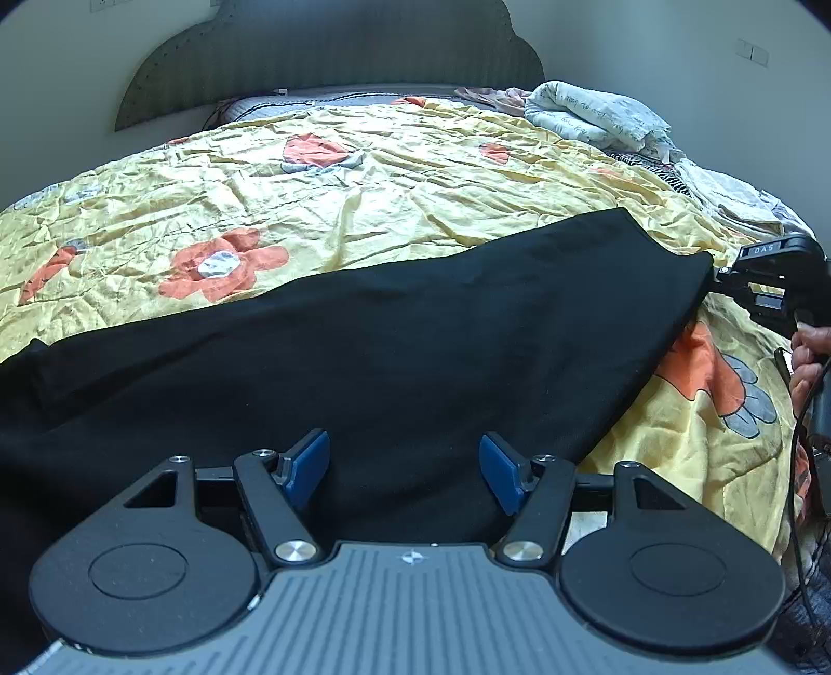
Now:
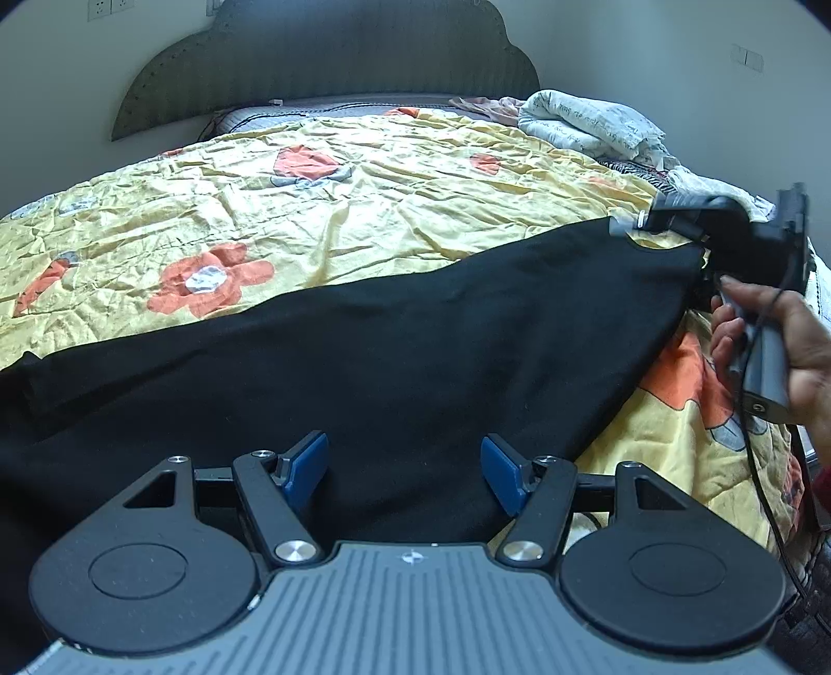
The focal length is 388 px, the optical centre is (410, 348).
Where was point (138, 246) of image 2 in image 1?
[147, 232]
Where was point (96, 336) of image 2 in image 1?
[106, 322]
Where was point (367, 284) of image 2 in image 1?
[385, 269]
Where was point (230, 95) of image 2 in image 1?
[234, 85]
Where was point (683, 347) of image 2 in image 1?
[695, 336]
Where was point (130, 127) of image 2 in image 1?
[132, 117]
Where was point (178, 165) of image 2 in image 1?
[185, 153]
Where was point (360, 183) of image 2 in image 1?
[372, 170]
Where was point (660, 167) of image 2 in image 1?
[666, 160]
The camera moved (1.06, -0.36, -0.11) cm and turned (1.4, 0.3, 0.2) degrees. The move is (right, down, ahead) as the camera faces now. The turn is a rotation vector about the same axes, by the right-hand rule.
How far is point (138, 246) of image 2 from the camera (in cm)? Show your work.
Match in image 1: (147, 232)
Lens distortion: too large to triangulate
Depth by eye ≈ 29.8 cm
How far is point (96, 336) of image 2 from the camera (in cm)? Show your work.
Match in image 1: (106, 322)
Lens distortion: too large to triangulate
Depth by eye ≈ 21.0 cm
